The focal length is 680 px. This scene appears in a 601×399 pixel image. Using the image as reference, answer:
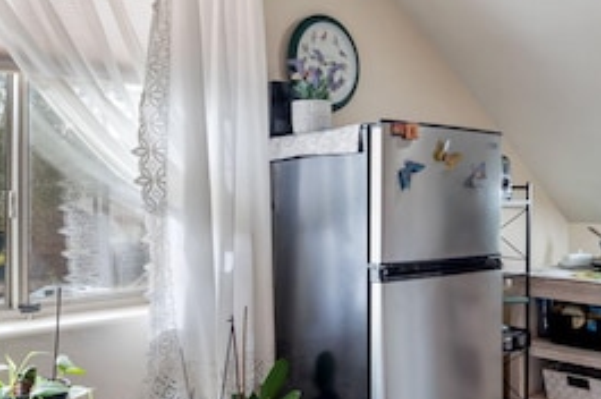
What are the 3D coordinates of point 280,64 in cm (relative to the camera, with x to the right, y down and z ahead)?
(-7, -50, 251)

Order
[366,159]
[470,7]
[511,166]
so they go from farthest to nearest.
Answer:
[511,166] > [470,7] > [366,159]

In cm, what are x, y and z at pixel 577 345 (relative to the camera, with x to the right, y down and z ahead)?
(126, 66, 303)

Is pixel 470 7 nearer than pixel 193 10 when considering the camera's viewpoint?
No

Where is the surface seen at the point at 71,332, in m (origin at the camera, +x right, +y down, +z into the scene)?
(-0.66, 0.39, 2.03)

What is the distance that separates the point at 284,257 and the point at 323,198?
0.30 meters

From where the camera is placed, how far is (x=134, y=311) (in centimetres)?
215

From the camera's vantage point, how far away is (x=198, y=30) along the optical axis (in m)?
2.13

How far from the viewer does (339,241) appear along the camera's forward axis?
2103mm

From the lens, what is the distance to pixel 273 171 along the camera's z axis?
238cm

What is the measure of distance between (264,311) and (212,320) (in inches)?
9.3

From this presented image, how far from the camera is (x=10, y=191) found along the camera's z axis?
199 cm

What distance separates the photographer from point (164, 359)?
2051 mm

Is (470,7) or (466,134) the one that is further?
(470,7)

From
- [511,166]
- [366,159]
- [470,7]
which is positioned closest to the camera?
[366,159]

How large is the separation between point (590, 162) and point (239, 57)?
6.19 feet

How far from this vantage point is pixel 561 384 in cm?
305

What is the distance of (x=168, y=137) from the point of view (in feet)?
6.77

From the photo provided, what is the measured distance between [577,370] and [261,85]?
197 cm

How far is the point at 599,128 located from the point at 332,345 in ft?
5.55

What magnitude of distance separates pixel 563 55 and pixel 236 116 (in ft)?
4.72

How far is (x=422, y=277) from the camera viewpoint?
206cm

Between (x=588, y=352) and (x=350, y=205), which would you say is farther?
(x=588, y=352)
